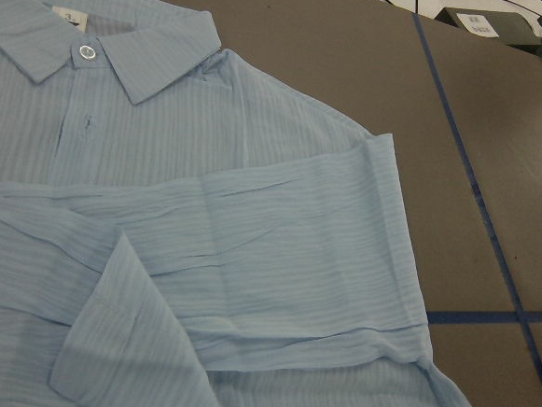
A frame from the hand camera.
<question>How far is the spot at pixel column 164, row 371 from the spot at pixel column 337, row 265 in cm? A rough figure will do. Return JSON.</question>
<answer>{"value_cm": 15}</answer>
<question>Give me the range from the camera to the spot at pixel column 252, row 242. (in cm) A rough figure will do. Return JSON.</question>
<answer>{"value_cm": 31}</answer>
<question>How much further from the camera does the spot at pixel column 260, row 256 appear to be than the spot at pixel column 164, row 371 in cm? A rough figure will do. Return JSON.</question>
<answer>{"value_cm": 8}</answer>
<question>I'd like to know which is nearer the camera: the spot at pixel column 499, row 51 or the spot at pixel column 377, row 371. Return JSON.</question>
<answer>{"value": "spot at pixel column 377, row 371"}</answer>
